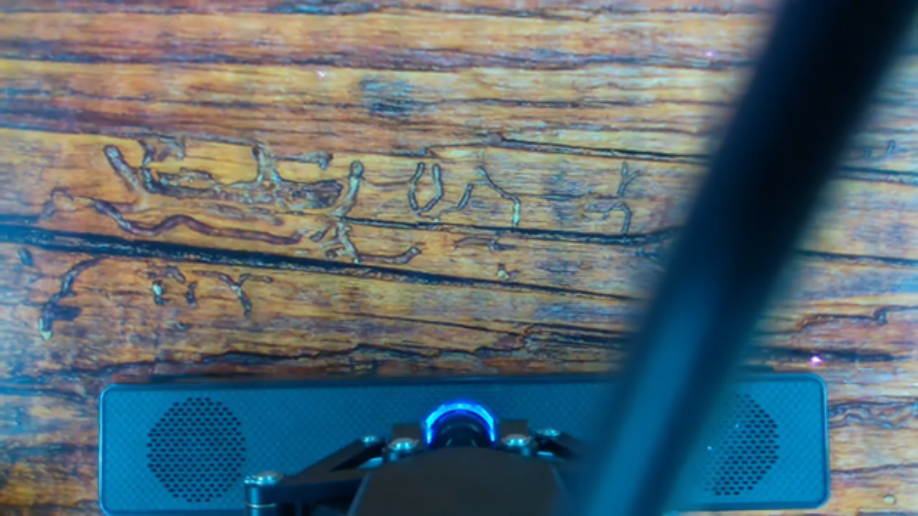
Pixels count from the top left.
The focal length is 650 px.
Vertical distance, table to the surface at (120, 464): 59 millimeters
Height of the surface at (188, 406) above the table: 58 millimeters
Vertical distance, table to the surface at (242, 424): 60 millimeters
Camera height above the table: 332 millimeters
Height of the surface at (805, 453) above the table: 60 millimeters
